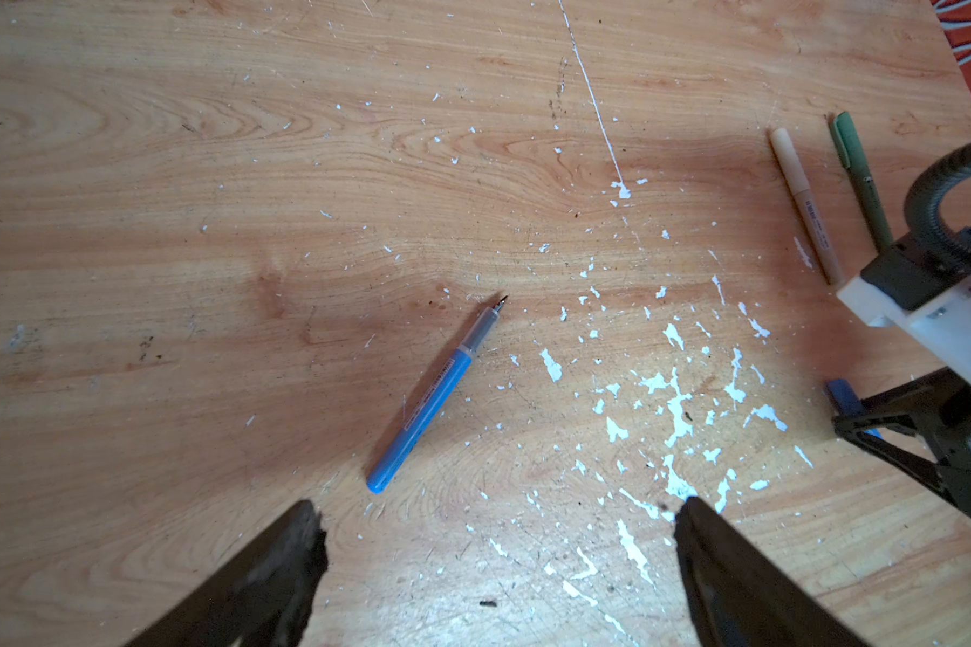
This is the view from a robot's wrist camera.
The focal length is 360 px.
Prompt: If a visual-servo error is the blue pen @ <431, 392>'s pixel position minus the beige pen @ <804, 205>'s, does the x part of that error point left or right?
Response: left

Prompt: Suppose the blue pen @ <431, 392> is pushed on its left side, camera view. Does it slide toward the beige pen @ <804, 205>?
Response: yes

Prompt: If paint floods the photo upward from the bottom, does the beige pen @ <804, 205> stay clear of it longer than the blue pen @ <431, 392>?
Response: yes

